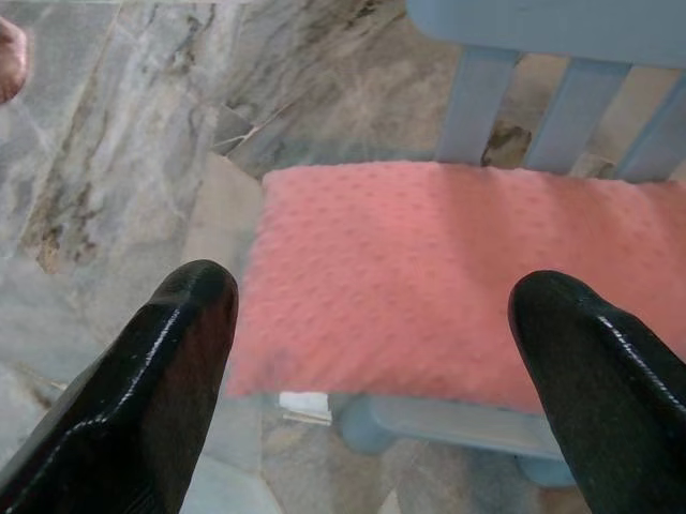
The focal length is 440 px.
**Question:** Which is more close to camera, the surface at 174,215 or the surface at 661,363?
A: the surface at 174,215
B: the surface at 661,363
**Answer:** B

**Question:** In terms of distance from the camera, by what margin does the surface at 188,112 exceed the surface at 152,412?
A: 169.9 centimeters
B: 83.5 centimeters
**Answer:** B

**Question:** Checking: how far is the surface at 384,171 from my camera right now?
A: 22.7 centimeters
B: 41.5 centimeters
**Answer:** B

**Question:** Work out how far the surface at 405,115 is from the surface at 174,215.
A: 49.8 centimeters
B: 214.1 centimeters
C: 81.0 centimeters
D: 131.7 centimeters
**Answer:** A

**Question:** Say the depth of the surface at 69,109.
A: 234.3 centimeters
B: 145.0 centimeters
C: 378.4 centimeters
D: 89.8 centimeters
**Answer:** D

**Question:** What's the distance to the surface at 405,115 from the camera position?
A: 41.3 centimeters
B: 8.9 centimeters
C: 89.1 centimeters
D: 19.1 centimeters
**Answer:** C

